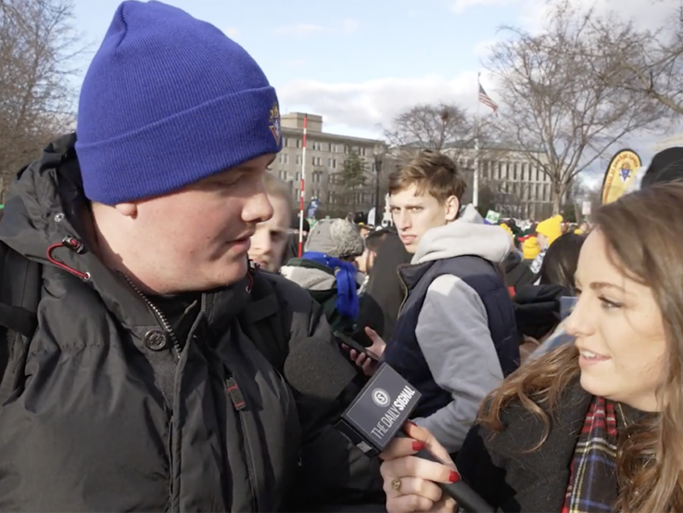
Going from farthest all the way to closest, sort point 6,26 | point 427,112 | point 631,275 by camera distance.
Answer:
point 427,112 > point 6,26 > point 631,275

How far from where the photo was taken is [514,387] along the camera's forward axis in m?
2.37

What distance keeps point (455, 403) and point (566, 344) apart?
993mm

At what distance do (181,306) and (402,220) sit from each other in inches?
106

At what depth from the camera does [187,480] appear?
1.49 meters

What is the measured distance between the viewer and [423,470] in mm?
1732

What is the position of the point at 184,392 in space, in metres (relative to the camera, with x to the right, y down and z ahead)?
(-0.33, 0.29, 1.55)

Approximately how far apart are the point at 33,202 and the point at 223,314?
490 mm

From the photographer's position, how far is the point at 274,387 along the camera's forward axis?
5.61 feet

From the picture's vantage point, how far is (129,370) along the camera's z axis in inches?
60.4

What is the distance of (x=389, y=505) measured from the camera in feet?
5.85

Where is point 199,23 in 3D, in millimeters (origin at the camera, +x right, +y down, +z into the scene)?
(-331, -544, 1703)

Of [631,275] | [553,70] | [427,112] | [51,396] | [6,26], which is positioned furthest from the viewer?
[427,112]

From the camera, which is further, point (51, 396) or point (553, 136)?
point (553, 136)

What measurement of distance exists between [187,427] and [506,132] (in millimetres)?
31025

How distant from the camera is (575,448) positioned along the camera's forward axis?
7.14ft

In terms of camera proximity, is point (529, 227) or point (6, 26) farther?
point (529, 227)

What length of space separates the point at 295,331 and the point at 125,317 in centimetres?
47

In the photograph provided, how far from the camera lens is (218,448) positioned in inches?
61.2

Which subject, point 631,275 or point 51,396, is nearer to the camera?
point 51,396

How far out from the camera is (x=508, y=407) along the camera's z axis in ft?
7.70

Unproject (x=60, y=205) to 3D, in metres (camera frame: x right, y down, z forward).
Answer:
(-0.62, -0.11, 1.63)

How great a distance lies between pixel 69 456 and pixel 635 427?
1584 mm
